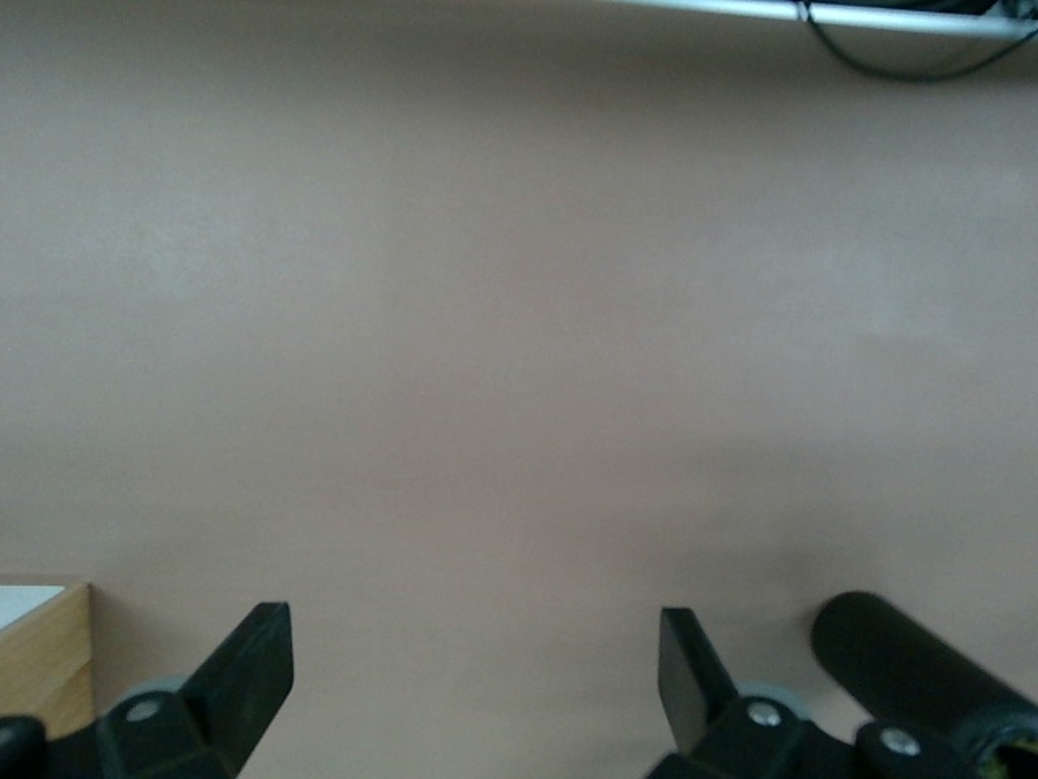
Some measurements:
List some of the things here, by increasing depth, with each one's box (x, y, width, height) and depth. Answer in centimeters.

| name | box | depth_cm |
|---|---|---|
| wooden box | [0, 584, 96, 154] | 51.9 |
| black cylinder | [811, 592, 227, 171] | 52.6 |

